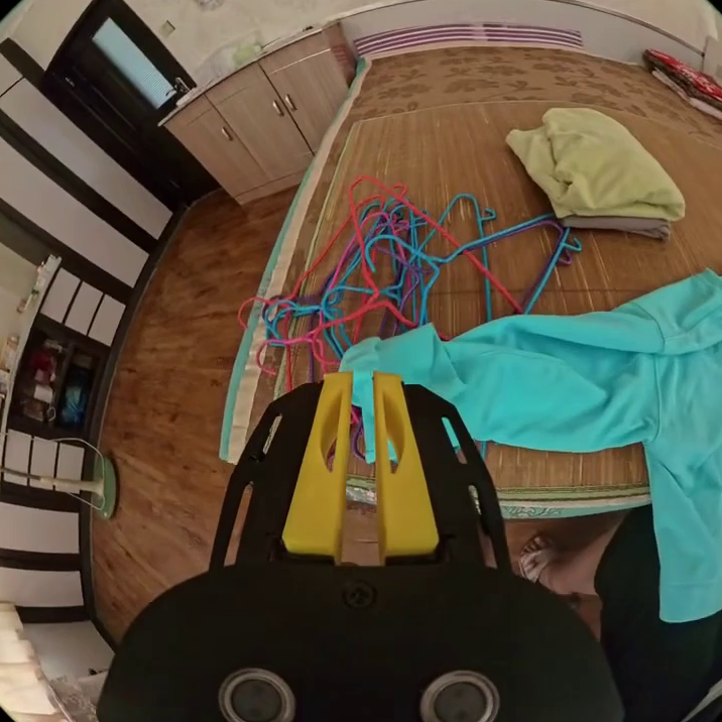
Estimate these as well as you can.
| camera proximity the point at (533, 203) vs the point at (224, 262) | the point at (533, 203) |
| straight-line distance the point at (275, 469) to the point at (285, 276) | 512mm |
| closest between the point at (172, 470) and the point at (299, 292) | the point at (299, 292) |
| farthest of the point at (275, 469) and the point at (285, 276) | the point at (285, 276) |
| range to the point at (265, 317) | 497mm |
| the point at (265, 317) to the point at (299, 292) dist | 76mm |
